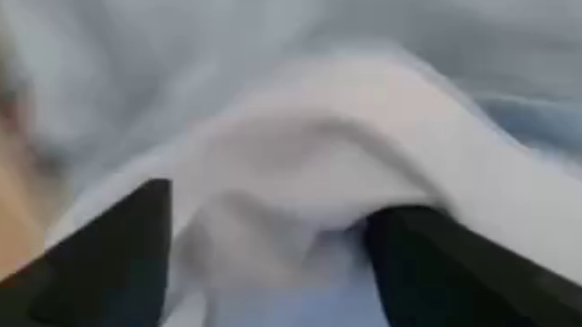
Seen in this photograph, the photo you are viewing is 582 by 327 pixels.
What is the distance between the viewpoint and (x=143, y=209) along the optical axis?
0.297ft

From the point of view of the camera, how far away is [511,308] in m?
0.07

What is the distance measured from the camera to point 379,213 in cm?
10.3

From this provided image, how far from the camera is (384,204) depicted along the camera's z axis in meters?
0.10

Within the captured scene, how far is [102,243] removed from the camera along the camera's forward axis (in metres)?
0.08

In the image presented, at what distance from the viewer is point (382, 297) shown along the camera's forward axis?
0.10 m

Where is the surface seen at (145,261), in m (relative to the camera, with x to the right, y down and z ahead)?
(-0.022, 0.015, 0.086)

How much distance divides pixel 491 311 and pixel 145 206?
0.05 m

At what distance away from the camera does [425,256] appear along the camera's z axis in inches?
3.39

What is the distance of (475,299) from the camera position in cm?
7.5

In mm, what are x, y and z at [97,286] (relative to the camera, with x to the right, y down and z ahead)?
(-23, 14, 66)

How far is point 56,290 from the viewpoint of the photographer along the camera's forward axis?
63 mm

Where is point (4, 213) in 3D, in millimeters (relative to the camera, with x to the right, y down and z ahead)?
(-200, 35, 383)
